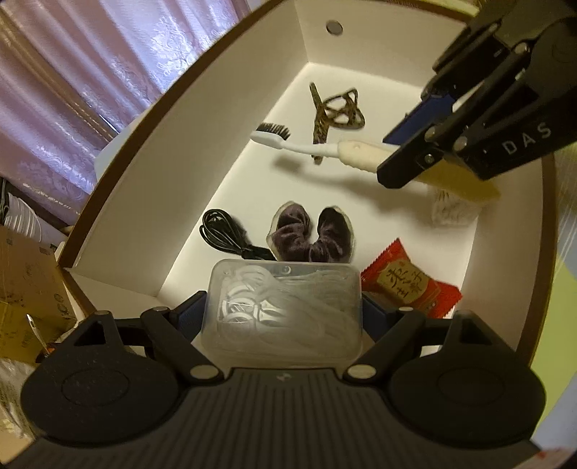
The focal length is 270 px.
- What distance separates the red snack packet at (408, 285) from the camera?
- Around 165 millimeters.
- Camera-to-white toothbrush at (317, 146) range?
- Approximately 175 millimeters.
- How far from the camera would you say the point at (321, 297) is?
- Roughly 136 millimeters from the viewpoint.
